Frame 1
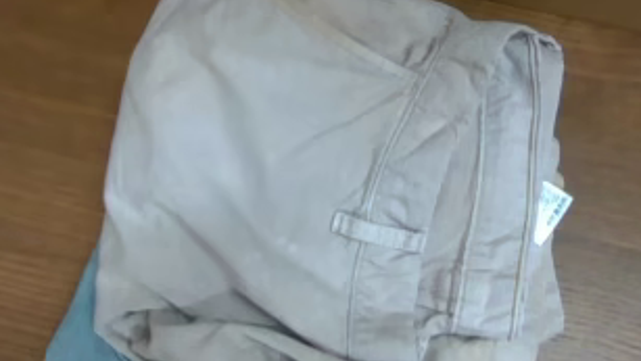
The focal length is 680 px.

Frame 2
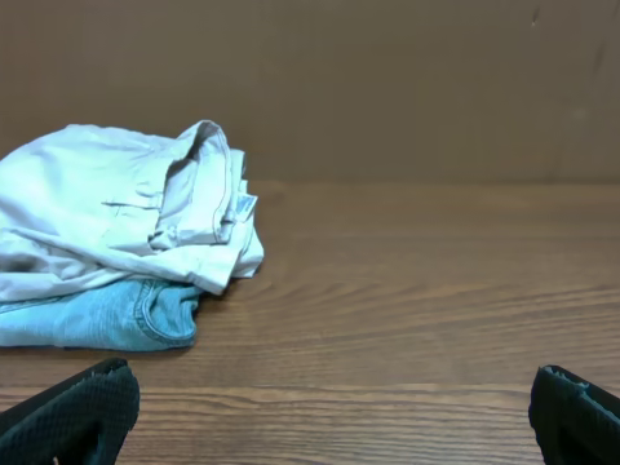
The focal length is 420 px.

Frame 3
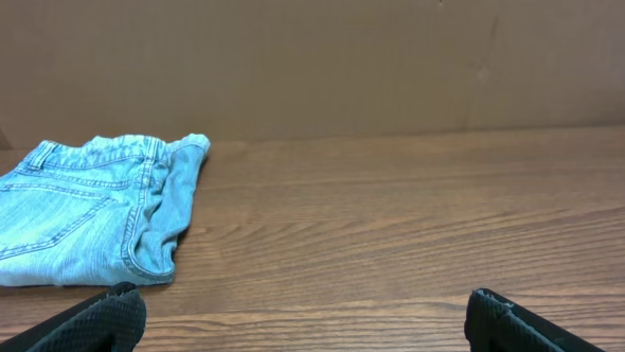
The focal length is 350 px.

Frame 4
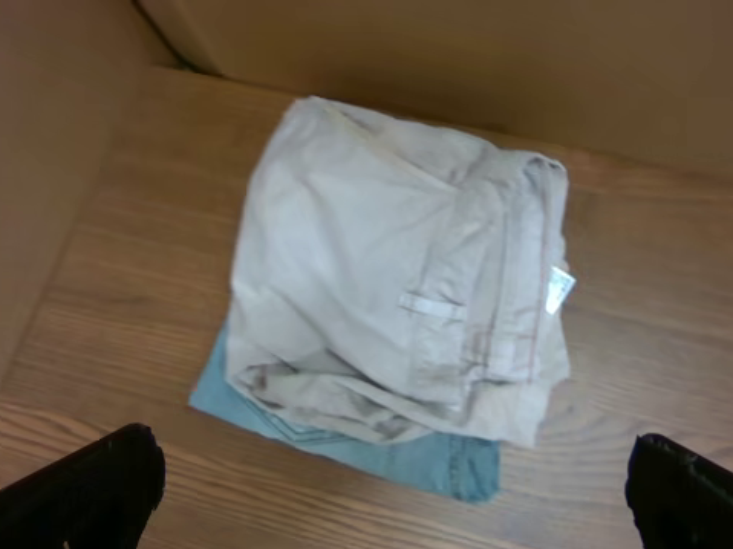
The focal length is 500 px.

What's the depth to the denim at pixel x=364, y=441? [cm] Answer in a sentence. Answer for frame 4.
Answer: It's about 39 centimetres away.
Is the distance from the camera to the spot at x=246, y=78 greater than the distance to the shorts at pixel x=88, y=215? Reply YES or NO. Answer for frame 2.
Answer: YES
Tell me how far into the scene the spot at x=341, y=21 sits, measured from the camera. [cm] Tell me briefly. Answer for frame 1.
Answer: Approximately 41 centimetres.
